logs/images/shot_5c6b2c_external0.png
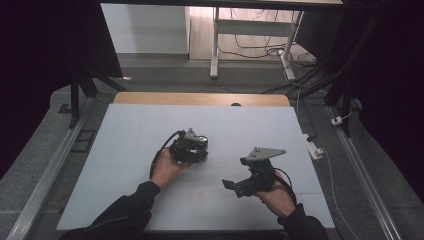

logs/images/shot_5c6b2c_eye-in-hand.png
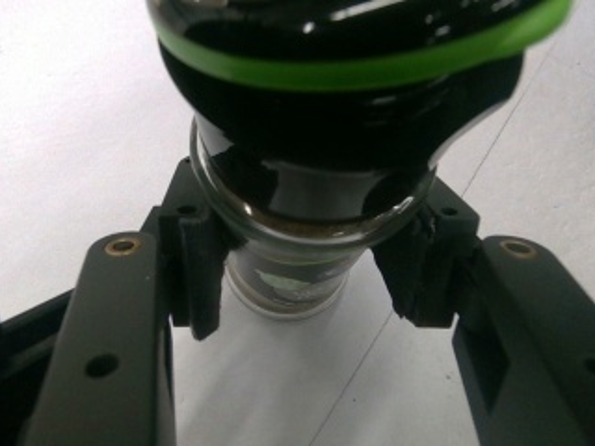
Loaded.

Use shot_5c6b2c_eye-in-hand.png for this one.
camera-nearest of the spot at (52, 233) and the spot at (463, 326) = the spot at (463, 326)
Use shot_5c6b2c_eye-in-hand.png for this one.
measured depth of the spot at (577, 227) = 157 millimetres
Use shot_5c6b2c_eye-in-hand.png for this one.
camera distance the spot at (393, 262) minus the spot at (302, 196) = 29 millimetres
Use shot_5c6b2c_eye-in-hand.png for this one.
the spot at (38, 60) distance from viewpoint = 165 millimetres
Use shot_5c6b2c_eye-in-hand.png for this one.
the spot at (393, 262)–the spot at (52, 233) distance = 121 millimetres
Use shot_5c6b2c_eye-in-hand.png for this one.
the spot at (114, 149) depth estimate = 152 millimetres
